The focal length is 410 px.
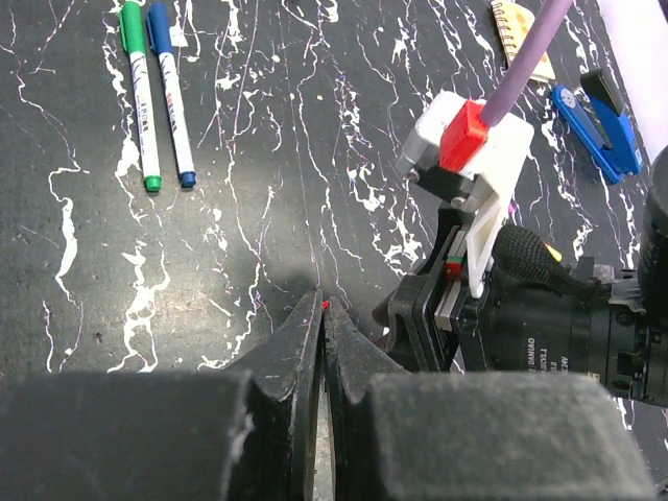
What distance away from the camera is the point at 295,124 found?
33.8 centimetres

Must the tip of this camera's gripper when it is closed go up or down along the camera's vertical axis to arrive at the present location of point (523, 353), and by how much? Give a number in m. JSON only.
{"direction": "down", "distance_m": 0.026}

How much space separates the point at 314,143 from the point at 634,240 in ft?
1.532

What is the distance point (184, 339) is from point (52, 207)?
0.368 feet

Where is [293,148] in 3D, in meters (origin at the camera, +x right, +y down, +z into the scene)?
(-0.027, -0.084, 0.332)

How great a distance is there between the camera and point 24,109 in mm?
250

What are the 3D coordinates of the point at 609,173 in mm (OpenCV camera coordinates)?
(378, -106, 543)

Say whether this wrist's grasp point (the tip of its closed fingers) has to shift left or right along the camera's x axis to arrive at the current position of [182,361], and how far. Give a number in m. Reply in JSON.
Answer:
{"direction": "left", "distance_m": 0.088}

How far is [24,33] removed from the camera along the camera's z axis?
261mm

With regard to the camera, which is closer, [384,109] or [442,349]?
[442,349]

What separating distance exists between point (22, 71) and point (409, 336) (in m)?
0.284

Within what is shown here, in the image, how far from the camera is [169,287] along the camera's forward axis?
0.263 meters

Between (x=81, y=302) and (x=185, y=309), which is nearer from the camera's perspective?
(x=81, y=302)

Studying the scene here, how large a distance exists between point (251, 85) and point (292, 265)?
15.1 cm

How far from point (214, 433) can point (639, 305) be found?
7.17 inches

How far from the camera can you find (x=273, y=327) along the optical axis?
0.288 metres

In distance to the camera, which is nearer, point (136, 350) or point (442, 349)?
point (442, 349)

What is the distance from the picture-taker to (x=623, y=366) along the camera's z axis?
0.532 feet

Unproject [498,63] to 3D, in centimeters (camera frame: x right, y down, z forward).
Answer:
(21.0, -23.3, 49.8)

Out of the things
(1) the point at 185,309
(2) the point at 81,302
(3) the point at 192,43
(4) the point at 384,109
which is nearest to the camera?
(2) the point at 81,302

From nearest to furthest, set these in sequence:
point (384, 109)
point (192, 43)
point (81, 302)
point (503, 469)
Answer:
point (503, 469), point (81, 302), point (192, 43), point (384, 109)

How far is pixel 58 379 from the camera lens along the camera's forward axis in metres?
0.034

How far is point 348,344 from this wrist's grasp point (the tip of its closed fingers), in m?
0.052

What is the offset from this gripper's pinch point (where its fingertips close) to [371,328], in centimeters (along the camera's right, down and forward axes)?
(3.7, 4.0, 17.3)

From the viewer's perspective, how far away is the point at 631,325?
159mm

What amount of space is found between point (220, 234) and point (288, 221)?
53 mm

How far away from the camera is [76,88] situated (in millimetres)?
267
